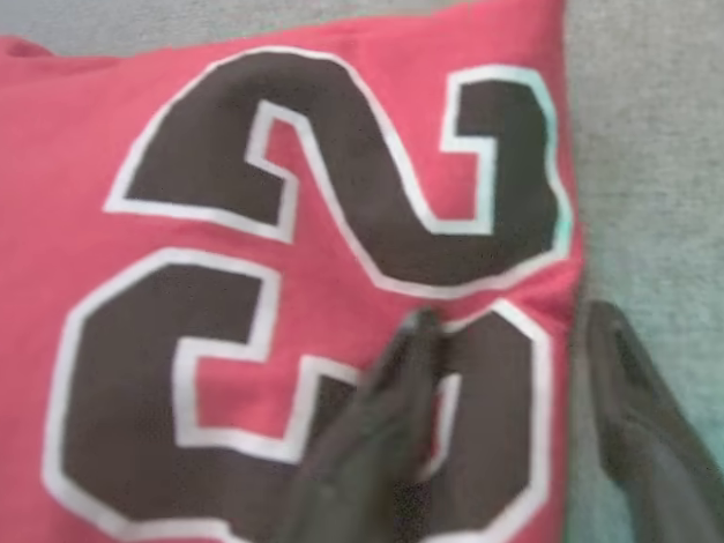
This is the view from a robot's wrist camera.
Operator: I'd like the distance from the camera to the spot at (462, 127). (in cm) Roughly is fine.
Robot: The camera is 10 cm from the spot at (462, 127).
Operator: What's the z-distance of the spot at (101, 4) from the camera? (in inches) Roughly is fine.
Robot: Looks like 9 in.
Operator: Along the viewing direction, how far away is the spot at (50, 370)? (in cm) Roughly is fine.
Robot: Roughly 9 cm from the viewpoint.
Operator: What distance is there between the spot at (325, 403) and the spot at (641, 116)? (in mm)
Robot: Somewhere around 80 mm.
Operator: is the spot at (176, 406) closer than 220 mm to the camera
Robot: Yes
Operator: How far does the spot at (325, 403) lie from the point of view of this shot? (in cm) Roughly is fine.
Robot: The spot at (325, 403) sits about 9 cm away.
